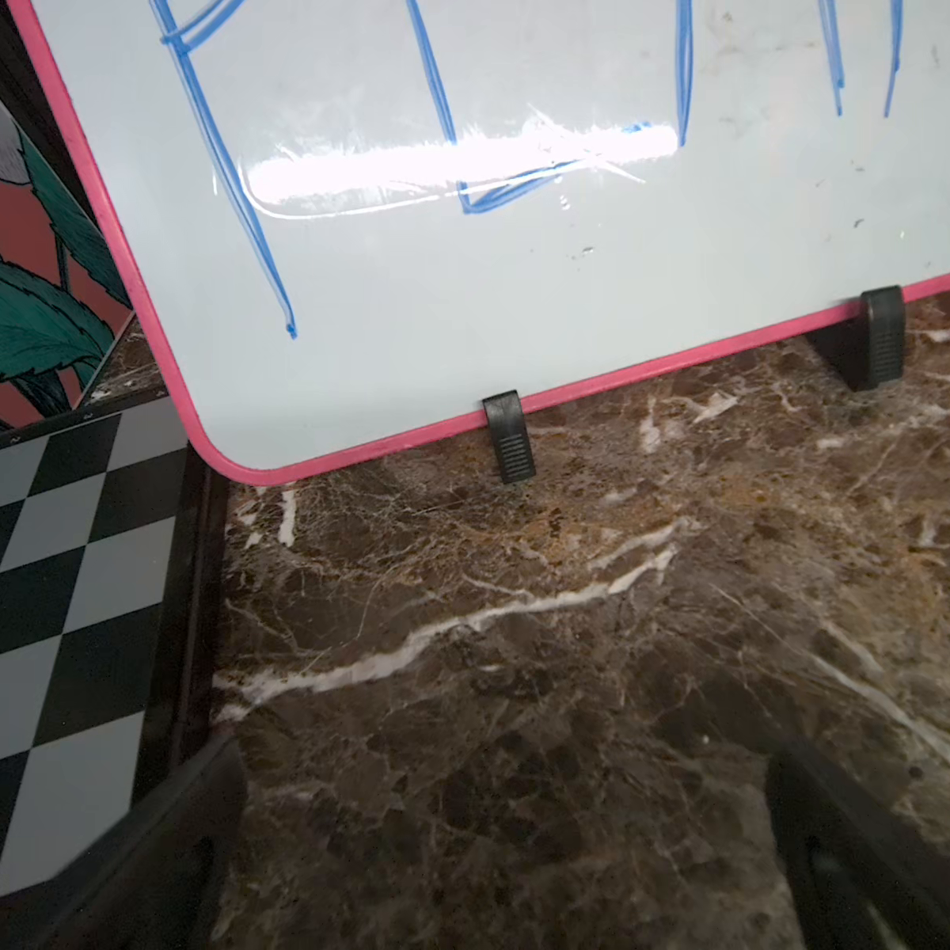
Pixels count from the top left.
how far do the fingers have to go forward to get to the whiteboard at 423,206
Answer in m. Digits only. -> 0.132
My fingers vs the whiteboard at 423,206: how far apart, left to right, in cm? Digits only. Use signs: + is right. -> -2.6
